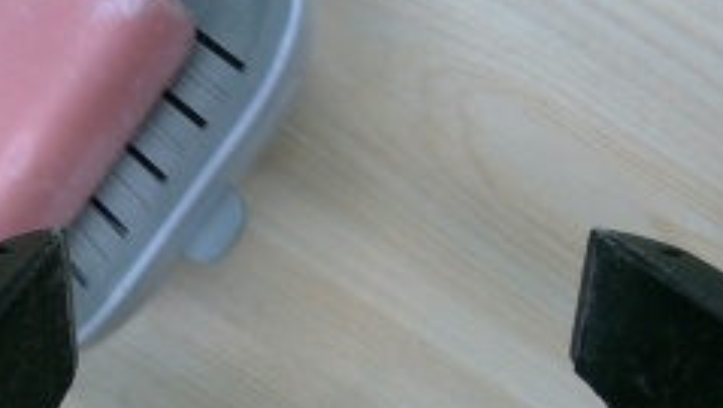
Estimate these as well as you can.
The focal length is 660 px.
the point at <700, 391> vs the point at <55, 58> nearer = point at <700, 391>
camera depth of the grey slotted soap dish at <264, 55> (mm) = 164
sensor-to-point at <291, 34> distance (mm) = 164
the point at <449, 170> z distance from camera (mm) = 211
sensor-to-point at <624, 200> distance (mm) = 217
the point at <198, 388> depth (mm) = 210
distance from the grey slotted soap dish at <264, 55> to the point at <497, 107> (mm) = 81
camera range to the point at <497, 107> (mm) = 211
